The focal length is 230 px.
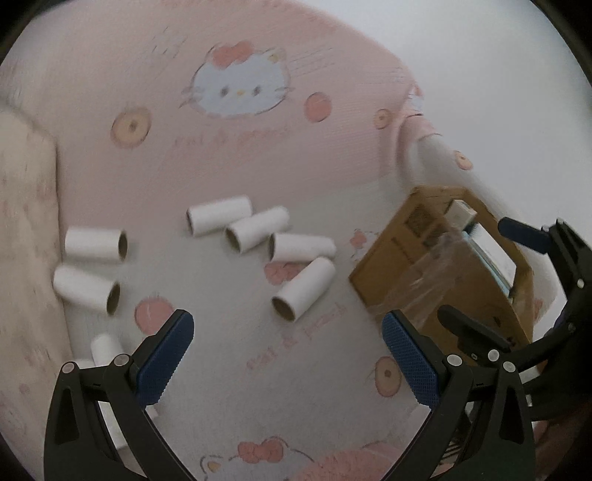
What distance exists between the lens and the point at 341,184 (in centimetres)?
47.8

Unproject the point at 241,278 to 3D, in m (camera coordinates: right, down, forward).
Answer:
(-0.066, 0.041, 0.282)

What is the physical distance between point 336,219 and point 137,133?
0.359 meters

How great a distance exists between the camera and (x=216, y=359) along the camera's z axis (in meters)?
0.209

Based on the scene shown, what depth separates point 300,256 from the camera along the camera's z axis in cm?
31.7

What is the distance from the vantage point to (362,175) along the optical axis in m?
0.503

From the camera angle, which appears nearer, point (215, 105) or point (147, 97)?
point (147, 97)

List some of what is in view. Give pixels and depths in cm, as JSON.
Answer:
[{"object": "pink cartoon-cat bedsheet", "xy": [155, 174], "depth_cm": 26.4}, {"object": "open cardboard box", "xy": [440, 266], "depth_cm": 20.8}]

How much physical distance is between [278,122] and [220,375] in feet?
1.216

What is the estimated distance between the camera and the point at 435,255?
21.2 centimetres

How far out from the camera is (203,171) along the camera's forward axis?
0.985 ft

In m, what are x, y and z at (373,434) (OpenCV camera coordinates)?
(0.095, 0.225, 0.190)

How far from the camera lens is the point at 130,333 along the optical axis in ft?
0.624

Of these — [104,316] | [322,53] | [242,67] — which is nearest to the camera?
[104,316]

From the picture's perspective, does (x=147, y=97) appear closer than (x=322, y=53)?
Yes

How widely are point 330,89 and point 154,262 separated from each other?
0.431 m

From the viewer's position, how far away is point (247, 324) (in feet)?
0.810

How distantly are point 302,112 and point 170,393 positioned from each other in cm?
45.3
